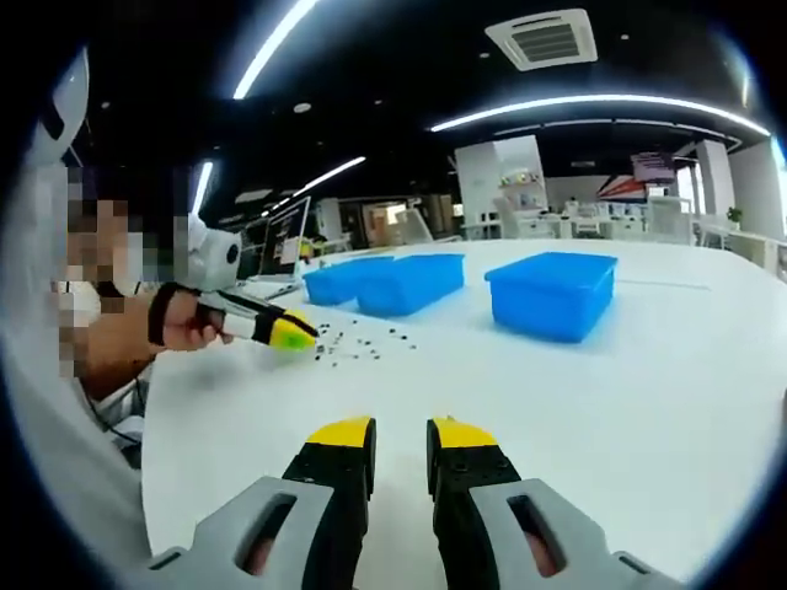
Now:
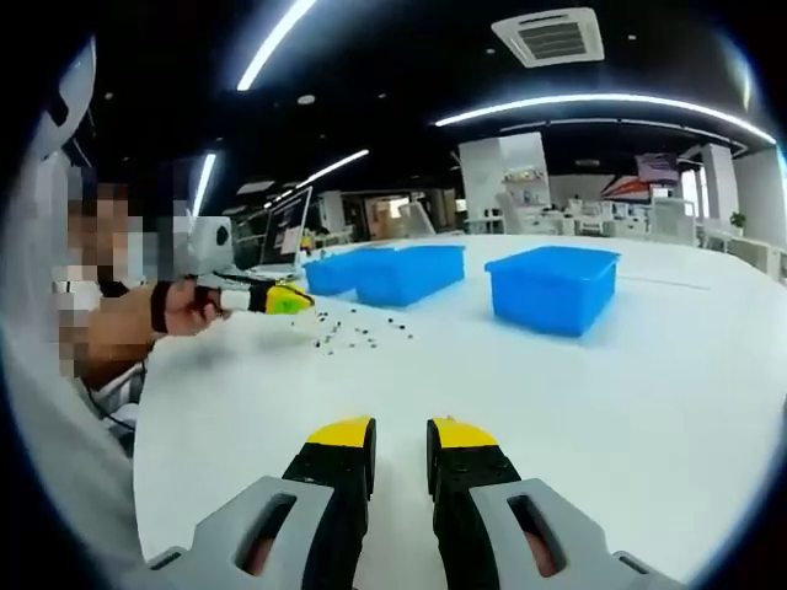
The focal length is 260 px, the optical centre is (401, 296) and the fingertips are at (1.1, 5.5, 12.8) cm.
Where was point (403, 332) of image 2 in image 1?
[405, 342]
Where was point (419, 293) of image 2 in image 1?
[420, 303]
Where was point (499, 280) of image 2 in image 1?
[499, 289]
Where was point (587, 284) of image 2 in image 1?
[586, 291]
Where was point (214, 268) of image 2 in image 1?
[219, 286]
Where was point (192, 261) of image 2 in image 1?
[197, 273]
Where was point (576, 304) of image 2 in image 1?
[575, 310]
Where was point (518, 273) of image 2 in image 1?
[517, 281]
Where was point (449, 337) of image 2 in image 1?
[450, 347]
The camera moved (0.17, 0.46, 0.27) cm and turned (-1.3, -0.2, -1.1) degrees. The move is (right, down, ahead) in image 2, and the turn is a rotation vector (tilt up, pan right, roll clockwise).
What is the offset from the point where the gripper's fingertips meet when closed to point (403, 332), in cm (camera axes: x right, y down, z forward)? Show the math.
In image 1: (405, 342)
Lens distortion: small
Corrected for the turn = (405, 342) rotated by (1.3, 0.2, 1.1) degrees = (405, 336)
Shift in y = 336 - 332 = 4 px, too small to triangulate
Depth by eye ~ 26.6 cm
Right of the camera = (x - centre x) * depth / focal length = (403 - 401) * 26.6 / 260 = 0.2 cm
Down from the camera = (y - centre y) * depth / focal length = (332 - 296) * 26.6 / 260 = 3.7 cm
From the fingertips = (right, down, depth) - fingertips = (0.2, 3.7, 26.6) - (1.1, 5.5, 12.8) = (-0.9, -1.8, 13.8) cm
Between the fingers? no
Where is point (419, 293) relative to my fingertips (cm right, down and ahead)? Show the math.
In image 1: (420, 303)
Lens distortion: small
Corrected for the turn = (420, 303) rotated by (1.3, 0.2, 1.1) degrees = (421, 297)
Shift in y = 297 - 293 = 4 px, too small to triangulate
Depth by eye ~ 35.7 cm
Right of the camera = (x - centre x) * depth / focal length = (419 - 401) * 35.7 / 260 = 2.5 cm
Down from the camera = (y - centre y) * depth / focal length = (293 - 296) * 35.7 / 260 = -0.4 cm
From the fingertips = (right, down, depth) - fingertips = (2.5, -0.4, 35.7) - (1.1, 5.5, 12.8) = (1.4, -5.9, 22.9) cm
Between the fingers? no
